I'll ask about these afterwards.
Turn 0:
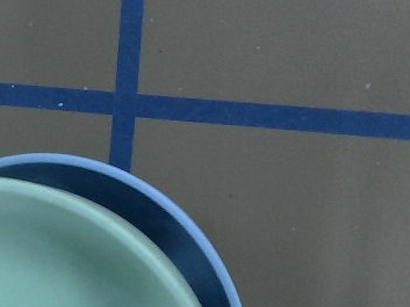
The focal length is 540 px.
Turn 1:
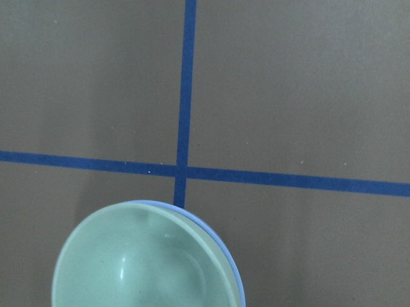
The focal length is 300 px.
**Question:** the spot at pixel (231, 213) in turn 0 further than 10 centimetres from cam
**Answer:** Yes.

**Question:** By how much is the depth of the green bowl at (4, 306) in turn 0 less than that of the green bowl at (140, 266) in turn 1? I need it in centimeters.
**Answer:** 4.4 centimetres.

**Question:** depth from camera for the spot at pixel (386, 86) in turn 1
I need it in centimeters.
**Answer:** Approx. 22.7 centimetres.

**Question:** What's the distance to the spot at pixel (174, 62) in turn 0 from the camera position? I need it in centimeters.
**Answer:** Approx. 22.4 centimetres.

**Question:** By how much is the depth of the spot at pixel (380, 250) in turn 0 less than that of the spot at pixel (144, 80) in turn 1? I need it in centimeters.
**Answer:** 4.2 centimetres.

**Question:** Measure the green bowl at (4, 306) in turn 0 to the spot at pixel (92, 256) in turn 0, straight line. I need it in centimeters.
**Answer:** Approx. 3.9 centimetres.

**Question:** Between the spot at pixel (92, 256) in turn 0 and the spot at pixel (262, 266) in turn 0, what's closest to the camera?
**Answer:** The spot at pixel (92, 256) in turn 0.

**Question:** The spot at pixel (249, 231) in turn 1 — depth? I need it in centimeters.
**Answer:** Approx. 24.0 centimetres.

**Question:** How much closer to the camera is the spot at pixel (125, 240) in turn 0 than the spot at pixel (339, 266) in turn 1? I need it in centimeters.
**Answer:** 4.7 centimetres.

